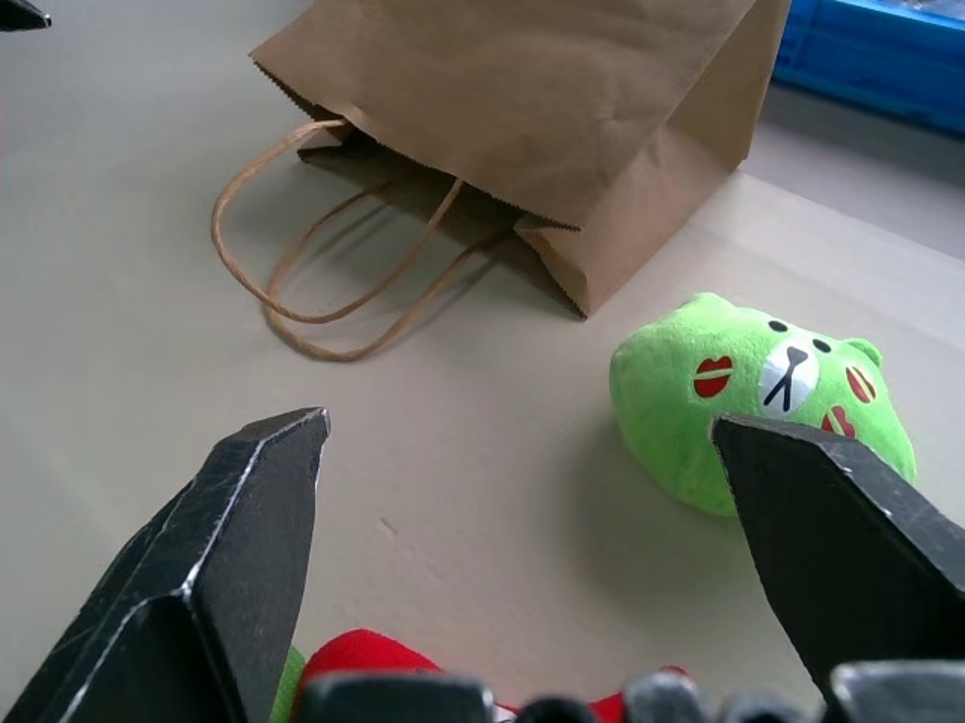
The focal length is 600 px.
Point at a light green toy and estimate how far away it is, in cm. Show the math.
Pixel: (715, 357)
Edge pixels: (619, 423), (880, 373)
Span in the image = √((880 − 619)² + (423 − 373)²) = 266 px
Physical span ≈ 8.3 cm
Distance = focal length × physical span / span in the image = 600 × 8.3 / 266 = 18.7 cm
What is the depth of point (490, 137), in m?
0.247
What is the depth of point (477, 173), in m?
0.244
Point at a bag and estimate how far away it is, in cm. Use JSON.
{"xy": [600, 113], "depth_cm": 23.3}
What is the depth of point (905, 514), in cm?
6.6
